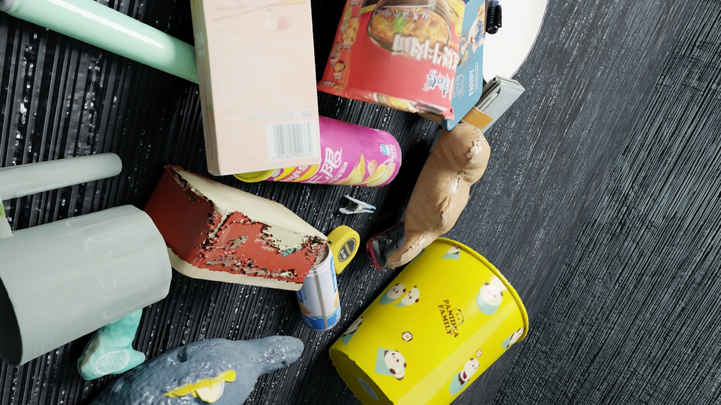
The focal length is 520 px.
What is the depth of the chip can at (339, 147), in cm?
52.2
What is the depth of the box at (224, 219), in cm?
46.7
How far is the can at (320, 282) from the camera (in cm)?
65.0
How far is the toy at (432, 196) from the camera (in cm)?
73.1
